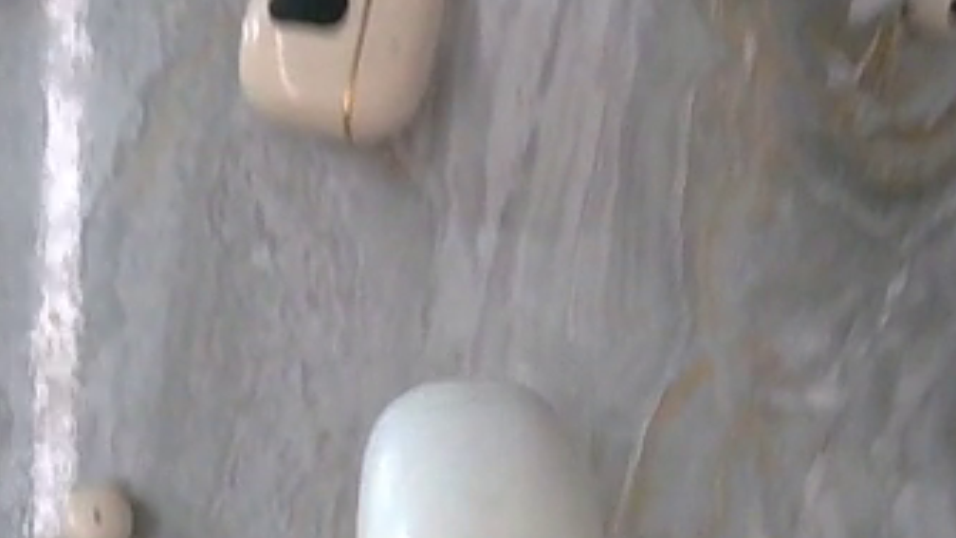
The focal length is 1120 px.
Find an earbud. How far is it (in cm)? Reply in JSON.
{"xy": [946, 4], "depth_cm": 25.6}
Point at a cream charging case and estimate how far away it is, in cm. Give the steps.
Pixel: (345, 1)
Edges: (249, 9), (436, 46)
Size in the image = √((436 − 249)² + (46 − 9)²) = 191 px
True size ≈ 4.4 cm
Depth = focal length × true size ÷ size in the image = 1120 × 4.4 ÷ 191 = 25.8 cm
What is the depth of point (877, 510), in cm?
24.9
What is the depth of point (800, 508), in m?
0.250
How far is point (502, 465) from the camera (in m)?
0.088
